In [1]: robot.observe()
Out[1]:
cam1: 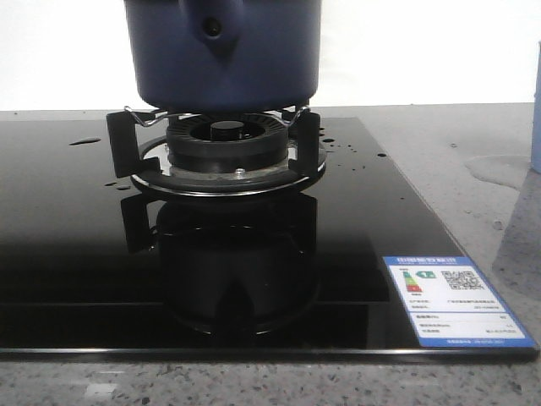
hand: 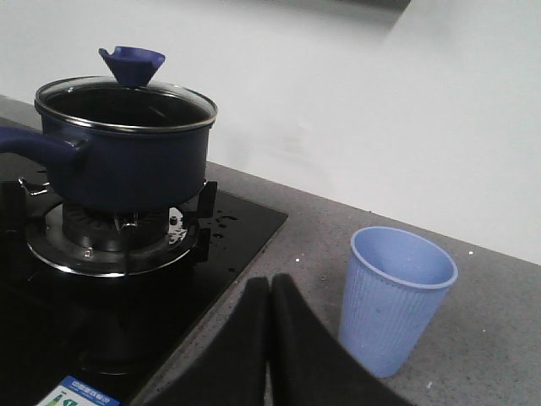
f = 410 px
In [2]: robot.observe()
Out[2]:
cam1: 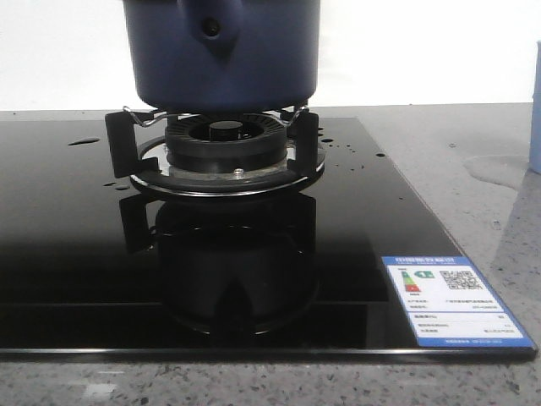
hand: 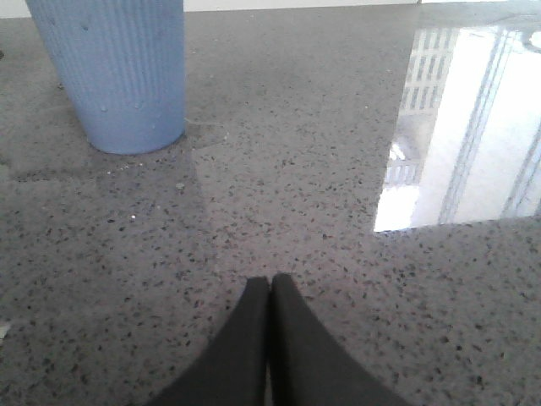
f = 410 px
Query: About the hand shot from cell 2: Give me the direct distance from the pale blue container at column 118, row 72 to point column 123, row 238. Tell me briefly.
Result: About 8.0 centimeters apart.
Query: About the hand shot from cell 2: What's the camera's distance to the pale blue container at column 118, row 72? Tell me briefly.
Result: Somewhere near 20.0 centimeters.
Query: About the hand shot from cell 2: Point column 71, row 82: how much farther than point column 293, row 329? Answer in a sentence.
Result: Depth difference is 12.4 centimeters.
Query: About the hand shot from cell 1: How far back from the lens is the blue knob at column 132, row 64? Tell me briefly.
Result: 36.4 centimeters.
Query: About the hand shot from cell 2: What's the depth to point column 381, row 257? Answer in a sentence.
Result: I'd say 17.6 centimeters.
